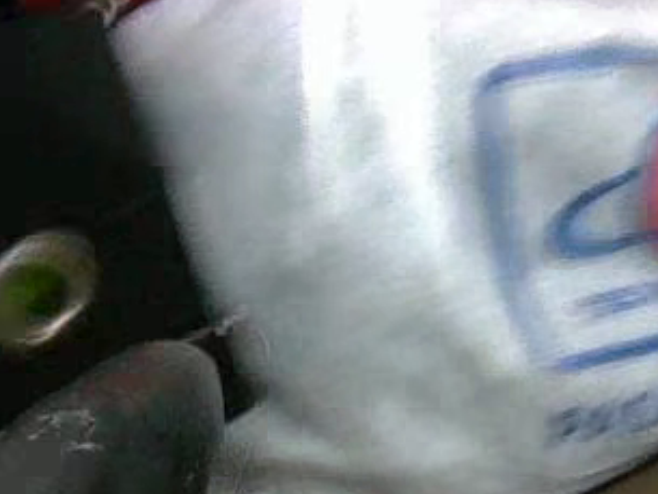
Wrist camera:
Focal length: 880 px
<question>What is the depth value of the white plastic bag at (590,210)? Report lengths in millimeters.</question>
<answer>About 271 mm.</answer>
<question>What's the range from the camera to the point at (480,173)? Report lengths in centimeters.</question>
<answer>About 27.2 cm.</answer>
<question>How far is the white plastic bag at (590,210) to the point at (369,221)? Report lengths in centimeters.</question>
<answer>About 6.9 cm.</answer>
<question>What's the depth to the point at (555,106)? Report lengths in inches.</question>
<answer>About 10.6 in.</answer>
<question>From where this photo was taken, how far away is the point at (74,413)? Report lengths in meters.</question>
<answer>About 0.075 m.</answer>
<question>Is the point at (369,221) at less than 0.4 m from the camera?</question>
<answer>Yep.</answer>
